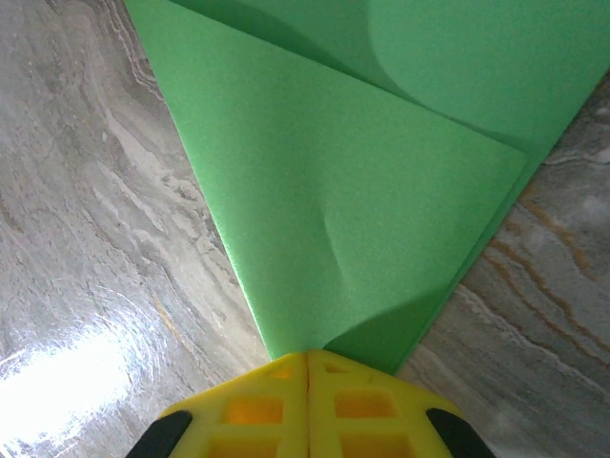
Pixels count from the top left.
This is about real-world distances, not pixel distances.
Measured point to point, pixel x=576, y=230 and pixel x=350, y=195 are 1.5 inches apart.
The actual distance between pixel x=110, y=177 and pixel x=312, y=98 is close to 2.9 inches.
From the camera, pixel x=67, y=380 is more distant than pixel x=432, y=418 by 4.0 inches.
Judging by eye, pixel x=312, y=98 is 3.0 inches from the camera.
